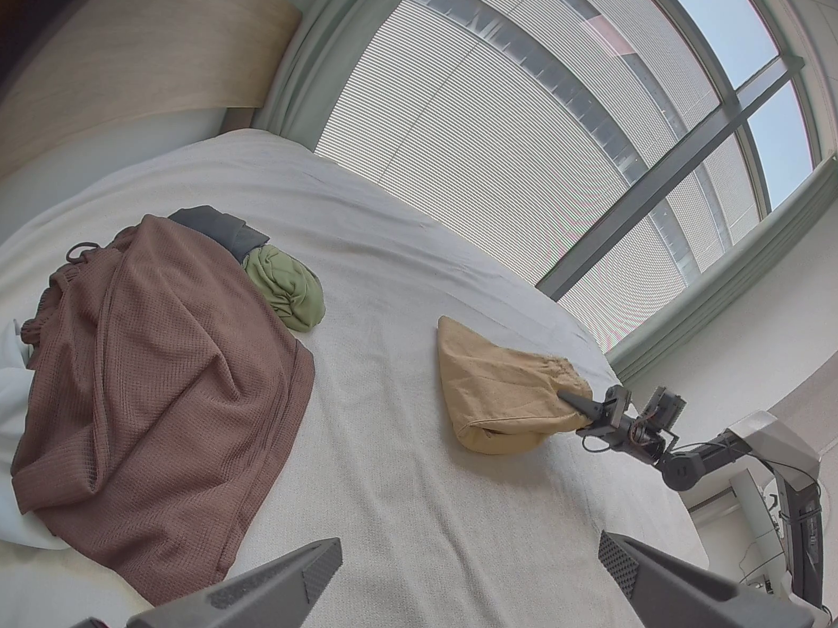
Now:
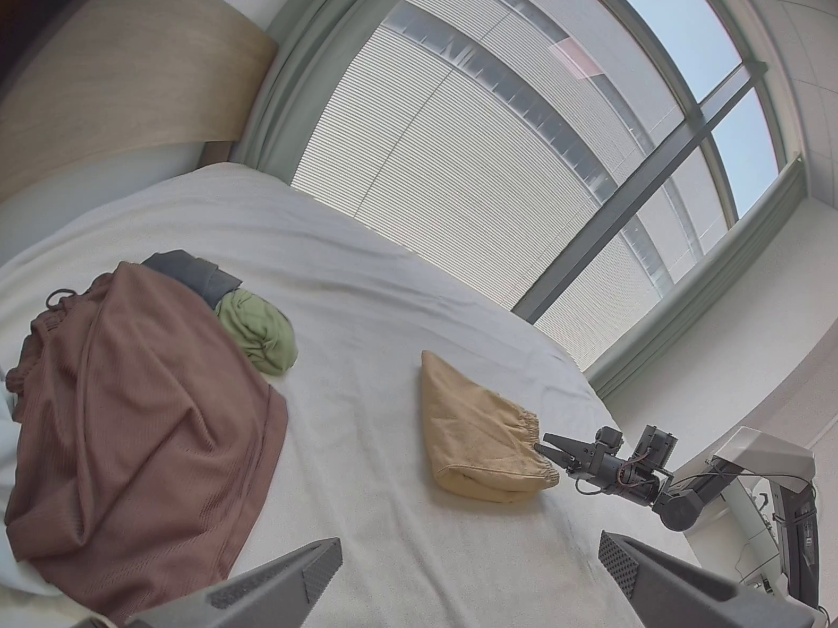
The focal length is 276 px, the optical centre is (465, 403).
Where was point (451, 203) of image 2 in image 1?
[477, 175]
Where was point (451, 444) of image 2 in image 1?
[477, 408]
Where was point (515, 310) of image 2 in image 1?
[539, 286]
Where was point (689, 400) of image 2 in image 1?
[707, 391]
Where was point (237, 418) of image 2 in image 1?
[264, 368]
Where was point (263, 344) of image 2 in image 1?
[290, 299]
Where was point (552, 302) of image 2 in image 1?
[575, 282]
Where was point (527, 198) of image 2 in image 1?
[555, 174]
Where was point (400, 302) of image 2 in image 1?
[425, 270]
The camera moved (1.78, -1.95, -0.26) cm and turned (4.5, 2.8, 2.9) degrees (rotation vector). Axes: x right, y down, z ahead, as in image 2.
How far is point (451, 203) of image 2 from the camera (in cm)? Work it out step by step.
Match in image 1: (477, 175)
Lens distortion: too large to triangulate
Estimated depth: about 108.3 cm
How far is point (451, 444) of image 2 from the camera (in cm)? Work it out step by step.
Match in image 1: (477, 408)
Lens distortion: small
With the camera's turn undone = (477, 408) rotated by (-4.5, -2.8, -2.9) degrees = (464, 429)
Parallax in y = 429 - 444 = -15 px
Pixels from centre = 429 - 403 = 26 px
Depth = (focal length * move down - pixels from centre * move ahead) / parallax = (276 * (-1.95) - 26 * (-0.26)) / (-15) = (-538.2 - (-6.76)) / (-15) = -531.44 / (-15) = 35.4 cm
